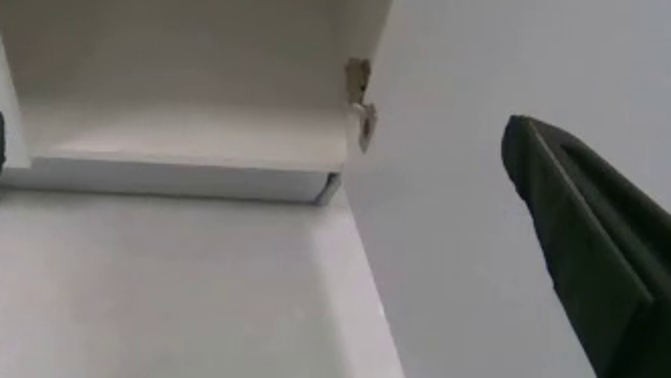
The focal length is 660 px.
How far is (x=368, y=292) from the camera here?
0.821 meters

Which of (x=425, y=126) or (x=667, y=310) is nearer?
(x=667, y=310)

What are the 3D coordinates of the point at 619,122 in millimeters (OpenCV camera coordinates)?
(139, -35, 364)

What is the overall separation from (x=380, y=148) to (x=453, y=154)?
0.163m

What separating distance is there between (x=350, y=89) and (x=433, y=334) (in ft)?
0.938

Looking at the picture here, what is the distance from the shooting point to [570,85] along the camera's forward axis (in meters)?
0.396

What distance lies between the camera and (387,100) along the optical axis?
2.194ft

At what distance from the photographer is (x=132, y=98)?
0.801 m

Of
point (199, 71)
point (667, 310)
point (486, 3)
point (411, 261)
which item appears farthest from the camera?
point (199, 71)

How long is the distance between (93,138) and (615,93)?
22.84 inches

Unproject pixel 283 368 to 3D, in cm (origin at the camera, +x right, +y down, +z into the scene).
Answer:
(-6.0, 19.7, 74.8)

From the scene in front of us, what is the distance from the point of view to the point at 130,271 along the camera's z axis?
0.776 m

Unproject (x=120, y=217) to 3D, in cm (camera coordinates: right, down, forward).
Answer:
(-27.3, 3.6, 81.3)

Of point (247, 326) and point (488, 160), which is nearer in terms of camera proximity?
point (488, 160)

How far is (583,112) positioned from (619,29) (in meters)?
0.050

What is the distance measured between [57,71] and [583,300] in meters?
0.810

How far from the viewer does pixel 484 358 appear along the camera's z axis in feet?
1.722

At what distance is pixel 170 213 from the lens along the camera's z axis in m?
0.832

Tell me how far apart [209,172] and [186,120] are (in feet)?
0.239

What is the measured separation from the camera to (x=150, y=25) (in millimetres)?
871

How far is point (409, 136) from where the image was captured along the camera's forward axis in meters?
0.615

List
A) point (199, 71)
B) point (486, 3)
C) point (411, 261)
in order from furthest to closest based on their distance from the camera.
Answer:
point (199, 71), point (411, 261), point (486, 3)

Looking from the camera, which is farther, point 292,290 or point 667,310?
point 292,290
